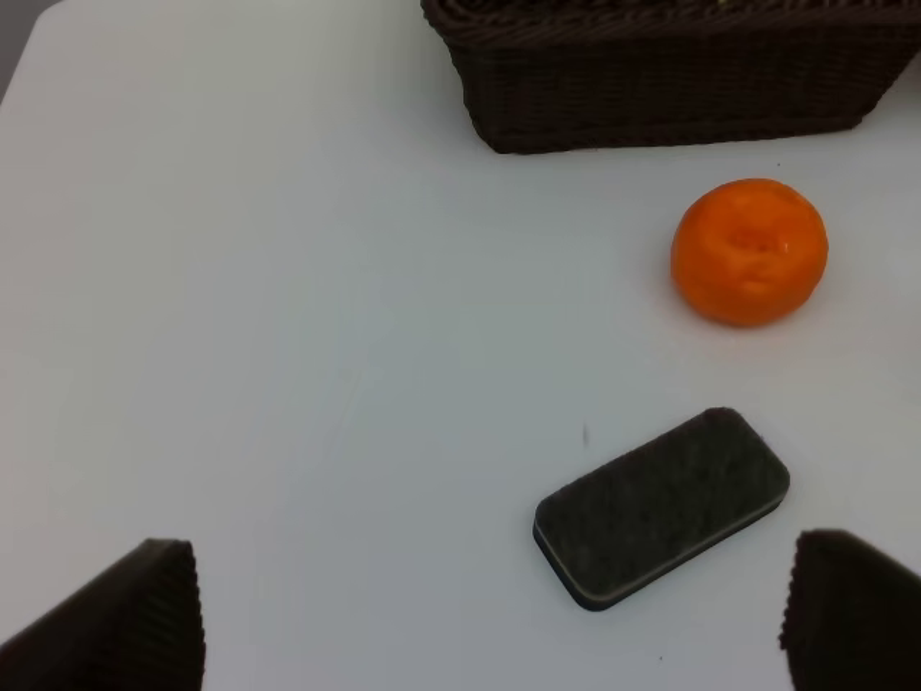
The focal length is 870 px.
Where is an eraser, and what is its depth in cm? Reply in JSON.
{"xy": [662, 504], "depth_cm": 37.9}
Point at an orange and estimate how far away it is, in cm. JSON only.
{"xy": [749, 252], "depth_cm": 42.0}
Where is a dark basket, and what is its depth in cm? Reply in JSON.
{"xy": [662, 87], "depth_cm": 48.0}
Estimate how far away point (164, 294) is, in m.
0.463
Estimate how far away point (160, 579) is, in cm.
10.5
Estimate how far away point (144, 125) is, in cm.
53.5
